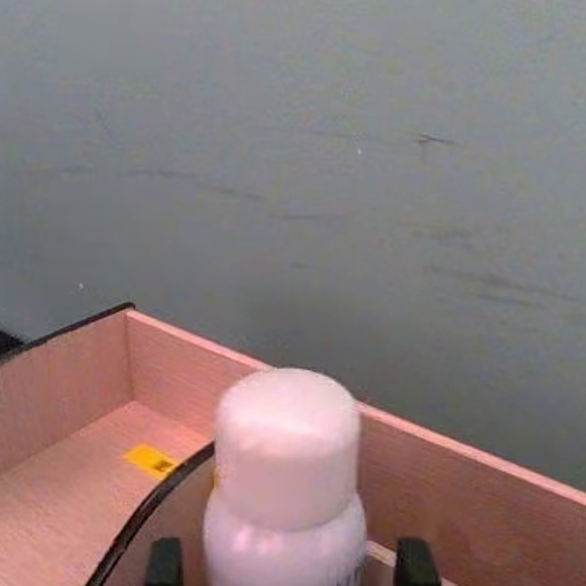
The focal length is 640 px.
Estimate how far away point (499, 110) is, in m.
0.264
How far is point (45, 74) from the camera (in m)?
0.427
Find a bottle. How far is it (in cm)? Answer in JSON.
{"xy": [284, 530], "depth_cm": 15.3}
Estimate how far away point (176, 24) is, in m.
0.345
